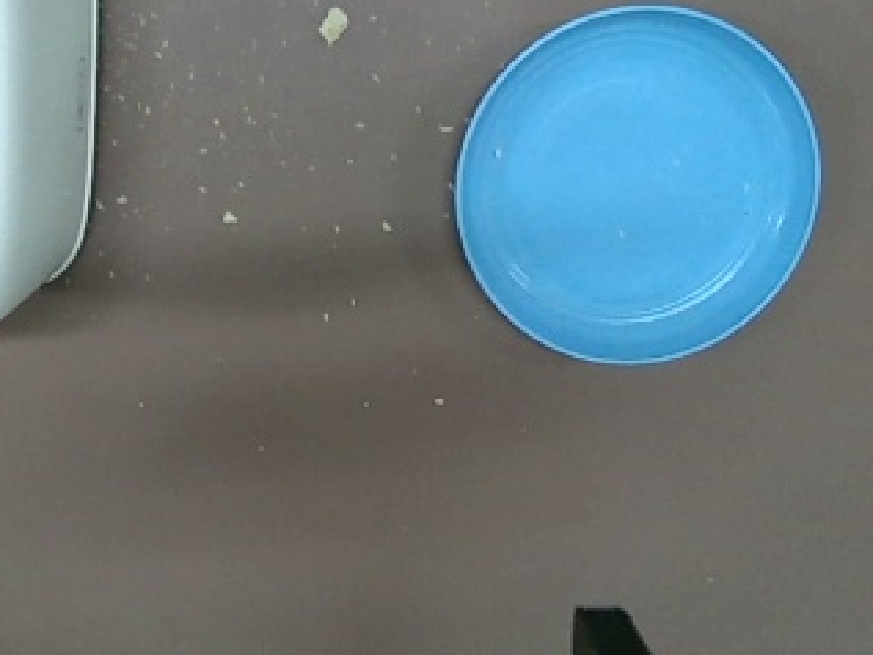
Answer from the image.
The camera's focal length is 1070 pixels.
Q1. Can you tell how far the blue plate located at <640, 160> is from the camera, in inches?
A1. Estimated at 23.4in.

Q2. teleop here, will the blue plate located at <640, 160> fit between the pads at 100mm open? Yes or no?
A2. No.

